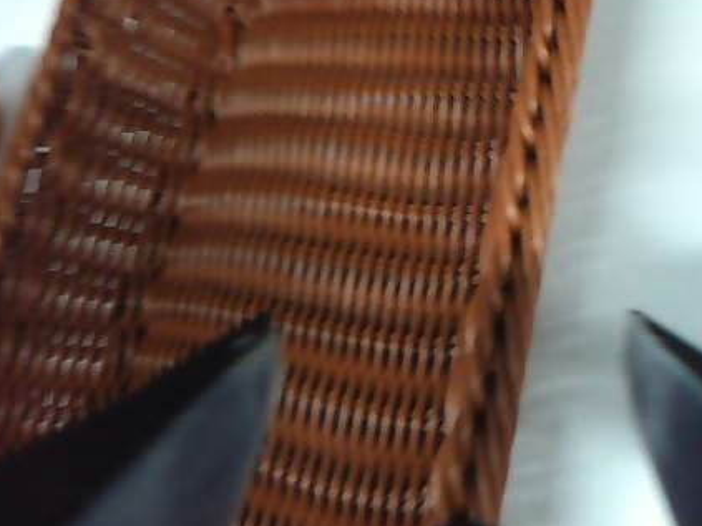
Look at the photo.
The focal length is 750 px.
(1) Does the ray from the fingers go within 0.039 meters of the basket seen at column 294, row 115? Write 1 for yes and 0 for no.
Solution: 0
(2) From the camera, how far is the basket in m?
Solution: 0.29 meters
